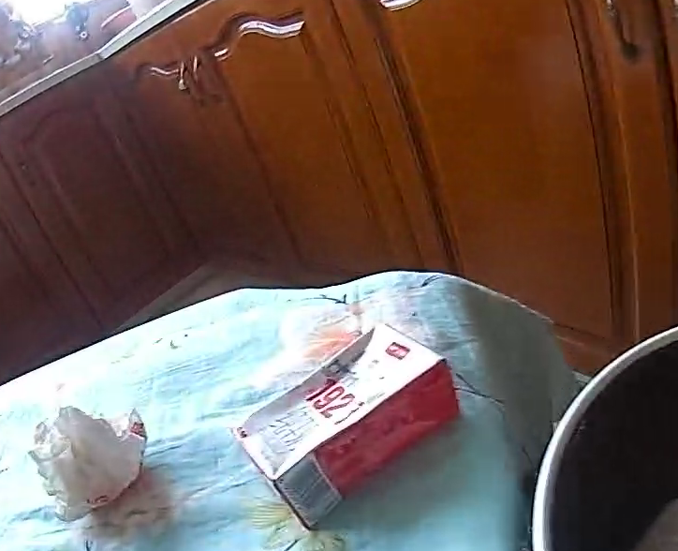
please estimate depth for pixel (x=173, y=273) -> Approximately 57.6 in.
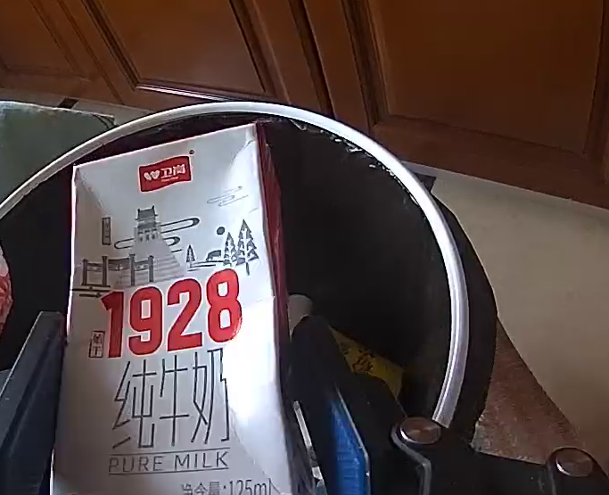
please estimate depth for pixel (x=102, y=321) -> Approximately 4.2 in.
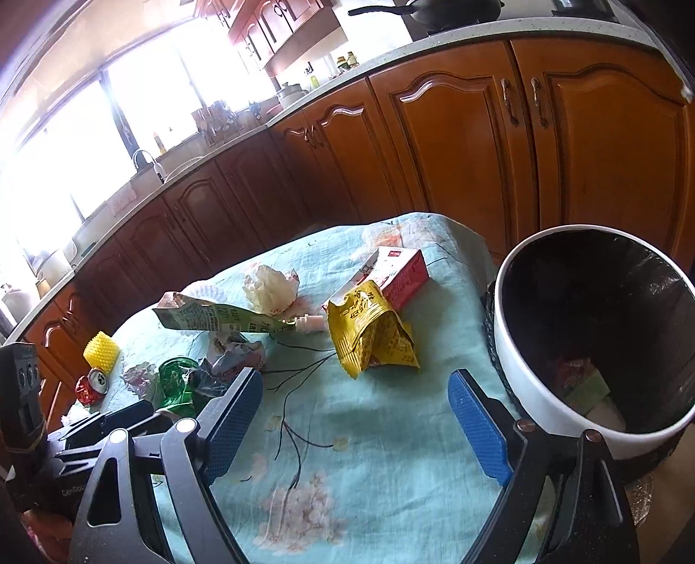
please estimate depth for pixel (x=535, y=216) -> Approximately 20.5 in.
